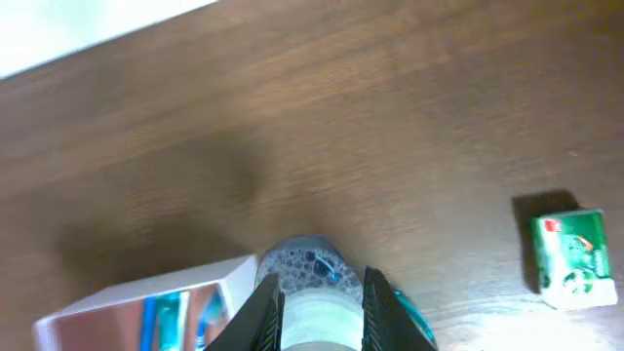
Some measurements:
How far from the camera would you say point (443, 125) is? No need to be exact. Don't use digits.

thirty-three centimetres

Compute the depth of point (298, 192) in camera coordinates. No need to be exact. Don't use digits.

thirty-five centimetres

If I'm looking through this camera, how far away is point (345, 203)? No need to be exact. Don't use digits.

thirty-five centimetres

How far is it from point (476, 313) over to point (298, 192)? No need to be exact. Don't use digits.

twenty-three centimetres

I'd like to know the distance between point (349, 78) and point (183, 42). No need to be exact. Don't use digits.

twenty centimetres

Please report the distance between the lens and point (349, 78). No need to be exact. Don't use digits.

thirty-five centimetres

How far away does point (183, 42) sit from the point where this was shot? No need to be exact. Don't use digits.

thirty-eight centimetres

